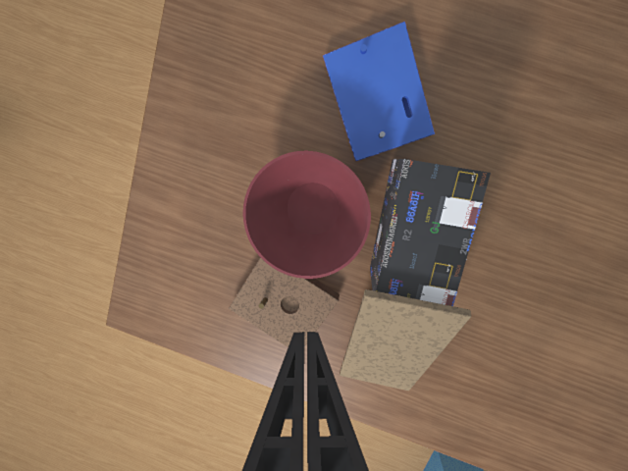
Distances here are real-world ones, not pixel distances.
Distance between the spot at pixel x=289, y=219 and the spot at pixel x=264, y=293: 74 millimetres
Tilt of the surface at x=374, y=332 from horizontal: 34 deg
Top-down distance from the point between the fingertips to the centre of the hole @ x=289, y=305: 84 millimetres
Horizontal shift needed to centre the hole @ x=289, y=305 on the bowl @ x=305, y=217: 91 millimetres
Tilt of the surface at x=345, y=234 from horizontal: 58 deg
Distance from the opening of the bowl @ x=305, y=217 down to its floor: 45 millimetres
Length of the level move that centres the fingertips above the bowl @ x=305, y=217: 28 millimetres
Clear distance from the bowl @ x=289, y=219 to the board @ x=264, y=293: 18 millimetres
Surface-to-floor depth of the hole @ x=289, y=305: 6 millimetres
